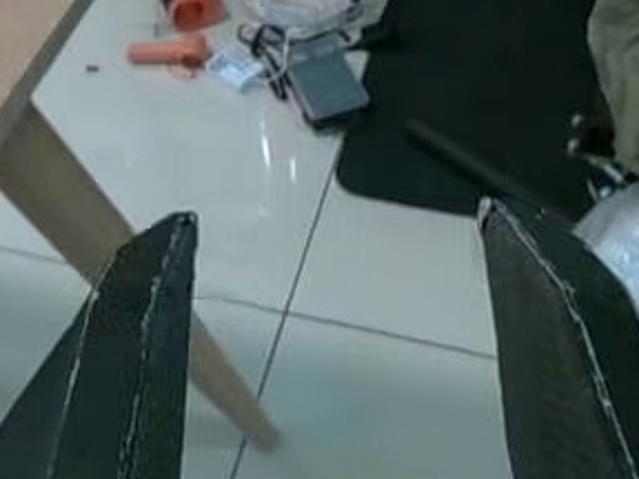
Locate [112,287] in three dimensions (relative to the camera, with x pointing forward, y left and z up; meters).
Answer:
(0.089, 0.020, -0.005)

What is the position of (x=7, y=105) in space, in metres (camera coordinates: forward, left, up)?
(0.276, 0.098, 0.042)

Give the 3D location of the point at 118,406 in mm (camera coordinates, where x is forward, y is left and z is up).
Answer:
(76, 17, -14)

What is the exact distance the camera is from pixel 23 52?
288 millimetres

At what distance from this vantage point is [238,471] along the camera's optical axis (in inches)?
37.06

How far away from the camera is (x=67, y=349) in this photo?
0.275ft

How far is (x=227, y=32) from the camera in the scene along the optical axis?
1342 mm

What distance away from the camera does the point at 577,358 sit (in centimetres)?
8.2

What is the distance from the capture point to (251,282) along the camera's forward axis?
1.081 meters

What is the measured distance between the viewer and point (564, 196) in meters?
1.140

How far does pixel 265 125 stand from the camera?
123.6 centimetres

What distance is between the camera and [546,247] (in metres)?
0.095
